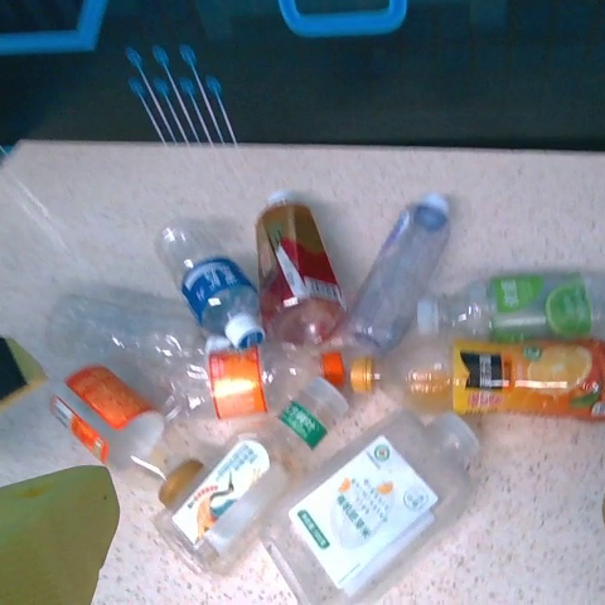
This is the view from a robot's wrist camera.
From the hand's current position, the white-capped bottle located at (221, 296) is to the left.
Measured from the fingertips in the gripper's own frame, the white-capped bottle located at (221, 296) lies 12.0 cm left, 11.6 cm down and 33.6 cm forward.
